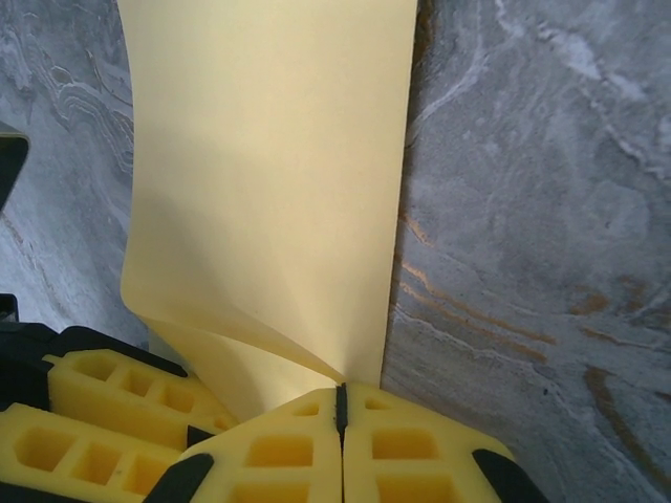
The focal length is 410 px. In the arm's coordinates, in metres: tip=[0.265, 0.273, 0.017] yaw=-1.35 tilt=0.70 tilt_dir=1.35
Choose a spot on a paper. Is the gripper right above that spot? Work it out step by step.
Paper: pixel (274, 169)
Where the gripper would land: (350, 399)
Gap right in the image ~ -0.019 m
Gap up in the image ~ 0.054 m
Image right, in the arm's axes = (cos(yaw), sin(yaw)) = (cos(-1.35), sin(-1.35)) = (0.219, -0.976)
Image up, in the arm's axes = (-sin(yaw), cos(yaw)) = (0.976, 0.219)
Move = gap right * image right + gap up * image up = -0.019 * (0.219, -0.976) + 0.054 * (0.976, 0.219) = (0.049, 0.030) m
Goal = tip + move = (0.265, 0.273) + (0.049, 0.030) = (0.314, 0.303) m
Length of the move = sqrt(0.049**2 + 0.030**2) = 0.057 m
Lined up (within 0.02 m)? 0.057 >= 0.02, so no
